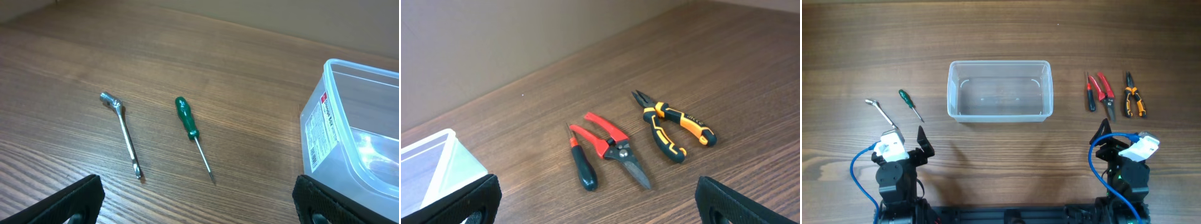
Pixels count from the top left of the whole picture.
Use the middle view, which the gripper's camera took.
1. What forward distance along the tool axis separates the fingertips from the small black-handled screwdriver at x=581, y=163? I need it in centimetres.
I'd say 14.8 centimetres.
